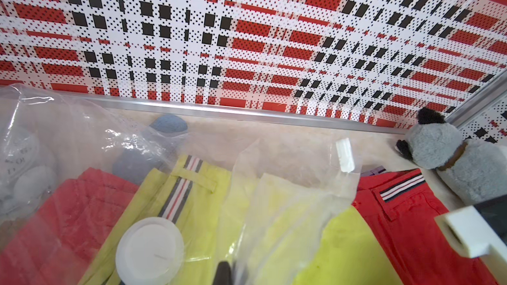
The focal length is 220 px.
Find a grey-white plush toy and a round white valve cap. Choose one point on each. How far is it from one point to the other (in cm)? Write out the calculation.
Grey-white plush toy: at (481, 169), depth ≈ 45.6 cm
Round white valve cap: at (149, 251), depth ≈ 19.3 cm
Difference across the image ≈ 60.1 cm
Depth difference = 45.6 − 19.3 = 26.3 cm
Total distance = √(difference across the image² + depth difference²) = √(60.1² + 26.3²) = 65.6 cm
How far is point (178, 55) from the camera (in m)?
0.45
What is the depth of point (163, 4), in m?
0.37
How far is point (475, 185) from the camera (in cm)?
46.2
